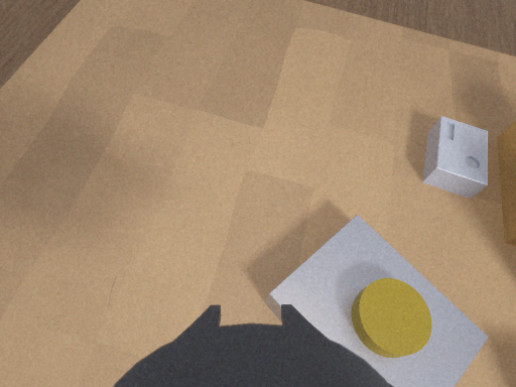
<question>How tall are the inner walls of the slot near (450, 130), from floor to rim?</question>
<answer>around 3 millimeters</answer>
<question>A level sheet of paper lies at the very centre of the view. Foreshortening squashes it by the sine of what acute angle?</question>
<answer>around 59 degrees</answer>
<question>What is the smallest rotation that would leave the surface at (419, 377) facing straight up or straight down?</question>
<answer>around 0 degrees</answer>
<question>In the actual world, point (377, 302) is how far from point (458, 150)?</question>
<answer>around 166 millimeters</answer>
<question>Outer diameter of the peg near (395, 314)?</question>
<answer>around 44 millimeters</answer>
